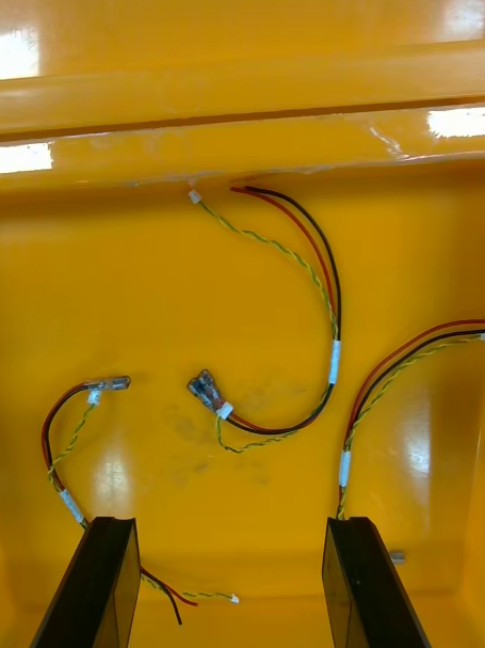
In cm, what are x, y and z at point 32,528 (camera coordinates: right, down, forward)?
(-13.4, 13.0, 26.2)

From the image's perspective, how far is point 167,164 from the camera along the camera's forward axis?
0.135 m

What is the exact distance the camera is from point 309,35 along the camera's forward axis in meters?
0.179

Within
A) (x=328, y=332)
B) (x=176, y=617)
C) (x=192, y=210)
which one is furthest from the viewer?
(x=176, y=617)

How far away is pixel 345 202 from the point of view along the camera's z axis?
0.201 metres

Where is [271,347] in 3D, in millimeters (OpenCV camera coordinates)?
(15, 12, 224)

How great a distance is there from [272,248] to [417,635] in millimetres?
162

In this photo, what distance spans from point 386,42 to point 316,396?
171 millimetres

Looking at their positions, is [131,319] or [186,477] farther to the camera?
[186,477]

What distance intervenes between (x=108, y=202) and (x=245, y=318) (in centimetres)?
8.8

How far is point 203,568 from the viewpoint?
0.273 metres

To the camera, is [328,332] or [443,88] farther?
[328,332]

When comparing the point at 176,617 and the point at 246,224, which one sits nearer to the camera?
the point at 246,224

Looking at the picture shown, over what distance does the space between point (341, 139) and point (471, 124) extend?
0.133 feet

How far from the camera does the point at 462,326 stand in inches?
8.73

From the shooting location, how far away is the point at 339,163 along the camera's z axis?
0.136 meters

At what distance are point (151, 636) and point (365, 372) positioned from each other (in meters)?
0.218

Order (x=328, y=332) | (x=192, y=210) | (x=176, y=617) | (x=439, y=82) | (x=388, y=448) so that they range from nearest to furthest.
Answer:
(x=439, y=82)
(x=192, y=210)
(x=328, y=332)
(x=388, y=448)
(x=176, y=617)

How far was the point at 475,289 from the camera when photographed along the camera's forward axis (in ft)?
0.708

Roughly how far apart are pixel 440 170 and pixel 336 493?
0.614ft

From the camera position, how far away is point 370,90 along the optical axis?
0.421 feet

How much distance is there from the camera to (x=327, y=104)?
0.129 metres

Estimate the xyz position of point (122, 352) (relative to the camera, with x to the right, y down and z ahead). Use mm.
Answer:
(-64, 15, 223)
